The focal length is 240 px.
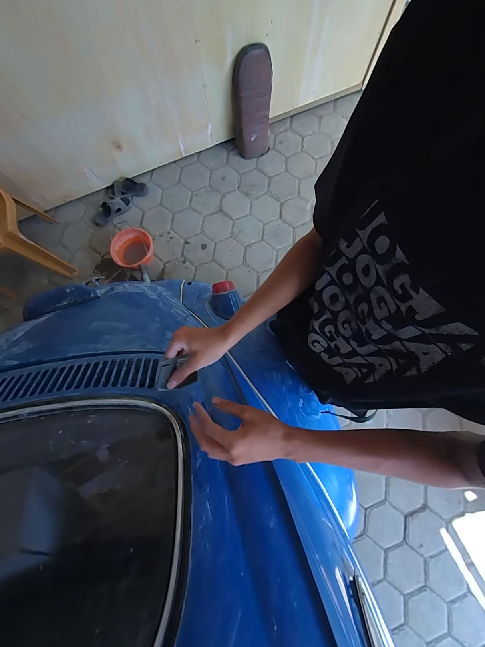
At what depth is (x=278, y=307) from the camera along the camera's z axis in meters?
0.44

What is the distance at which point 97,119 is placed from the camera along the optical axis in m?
1.25

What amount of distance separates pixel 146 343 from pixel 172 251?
109.3 centimetres

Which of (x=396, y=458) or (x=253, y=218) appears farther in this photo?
(x=253, y=218)

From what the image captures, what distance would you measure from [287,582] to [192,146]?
199.6cm

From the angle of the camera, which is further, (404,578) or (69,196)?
(69,196)

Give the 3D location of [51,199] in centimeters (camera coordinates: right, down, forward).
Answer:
(-119.8, -77.5, 152.9)

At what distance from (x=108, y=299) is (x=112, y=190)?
1175mm

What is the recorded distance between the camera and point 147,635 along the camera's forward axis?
0.802 ft

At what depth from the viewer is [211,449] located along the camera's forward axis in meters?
0.34

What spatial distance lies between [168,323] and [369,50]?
1.94 metres

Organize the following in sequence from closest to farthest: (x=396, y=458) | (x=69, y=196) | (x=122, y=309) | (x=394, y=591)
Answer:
(x=396, y=458), (x=122, y=309), (x=394, y=591), (x=69, y=196)

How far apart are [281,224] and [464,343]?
1515 mm

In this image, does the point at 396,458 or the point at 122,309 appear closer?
the point at 396,458

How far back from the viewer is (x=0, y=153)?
3.956 ft

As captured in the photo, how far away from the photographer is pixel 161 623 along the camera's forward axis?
0.820 ft

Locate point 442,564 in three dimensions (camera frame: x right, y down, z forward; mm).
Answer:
(984, 1186, 1200)

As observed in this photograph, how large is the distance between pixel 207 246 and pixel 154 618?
152.7cm

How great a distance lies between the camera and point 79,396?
1.430 feet

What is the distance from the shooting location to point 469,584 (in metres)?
1.20

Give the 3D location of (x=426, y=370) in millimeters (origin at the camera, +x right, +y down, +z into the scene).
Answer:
(189, 49, 250)

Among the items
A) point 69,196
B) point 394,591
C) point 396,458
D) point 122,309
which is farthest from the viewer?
point 69,196

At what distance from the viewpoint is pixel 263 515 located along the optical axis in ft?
1.20
